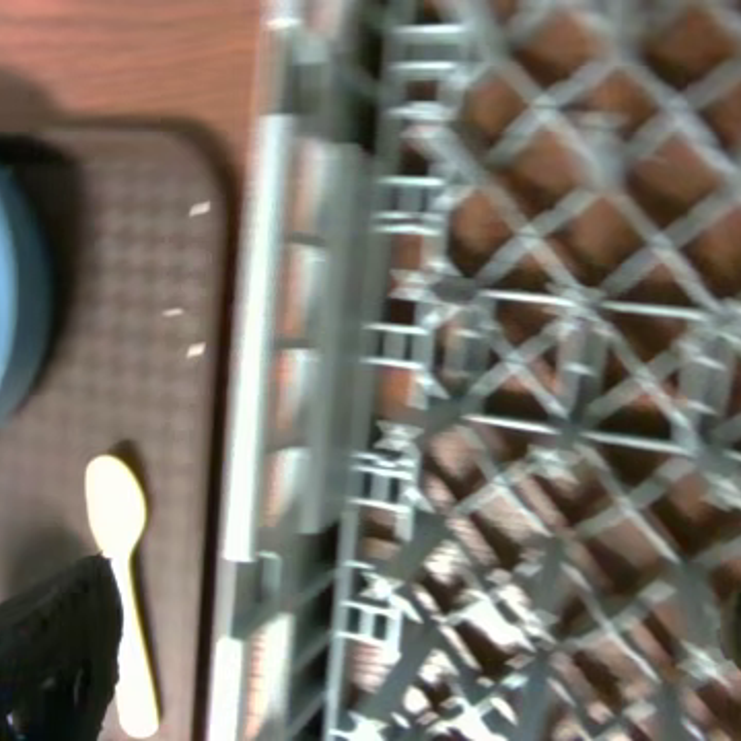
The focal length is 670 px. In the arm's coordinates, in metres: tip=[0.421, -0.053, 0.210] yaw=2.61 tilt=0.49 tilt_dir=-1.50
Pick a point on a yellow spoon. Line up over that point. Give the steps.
Yellow spoon: at (116, 497)
Going straight down, the gripper lands at: (553, 435)
Gap right in the image ≈ -0.234 m
Gap up in the image ≈ -0.046 m
Image right, in the arm's axes = (cos(yaw), sin(yaw)) = (cos(2.61), sin(2.61)) = (-0.862, 0.507)
Image up, in the arm's axes = (-sin(yaw), cos(yaw)) = (-0.507, -0.862)
Move = gap right × image right + gap up × image up = -0.234 × (-0.862, 0.507) + (-0.046) × (-0.507, -0.862) = (0.225, -0.079) m
Target = tip + move = (0.421, -0.053) + (0.225, -0.079) = (0.646, -0.132) m
Length of the move = √(0.225² + (-0.079)²) = 0.238 m
Already lined up (within 0.02 m)? 0.238 ≥ 0.02, so no
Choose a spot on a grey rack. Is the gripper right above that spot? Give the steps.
Grey rack: at (348, 661)
Going straight down, the gripper lands at: (553, 435)
Gap right in the image ≈ -0.099 m
Gap up in the image ≈ -0.120 m
Image right, in the arm's axes = (cos(yaw), sin(yaw)) = (cos(2.61), sin(2.61)) = (-0.862, 0.507)
Image up, in the arm's axes = (-sin(yaw), cos(yaw)) = (-0.507, -0.862)
Move = gap right × image right + gap up × image up = -0.099 × (-0.862, 0.507) + (-0.120) × (-0.507, -0.862) = (0.146, 0.053) m
Target = tip + move = (0.421, -0.053) + (0.146, 0.053) = (0.567, 0.000) m
Length of the move = √(0.146² + 0.053²) = 0.155 m
Lined up (within 0.02 m)? 0.155 ≥ 0.02, so no
